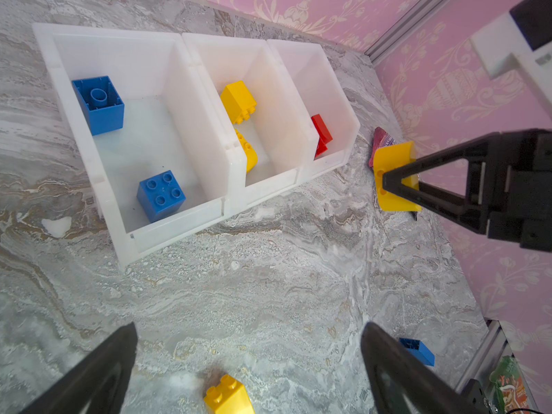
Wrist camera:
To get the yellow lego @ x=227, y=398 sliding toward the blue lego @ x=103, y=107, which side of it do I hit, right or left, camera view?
right
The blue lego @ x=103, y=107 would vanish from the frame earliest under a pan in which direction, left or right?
right
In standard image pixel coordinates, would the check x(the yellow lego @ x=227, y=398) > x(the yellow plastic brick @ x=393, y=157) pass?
no
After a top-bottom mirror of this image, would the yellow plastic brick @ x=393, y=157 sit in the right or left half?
right
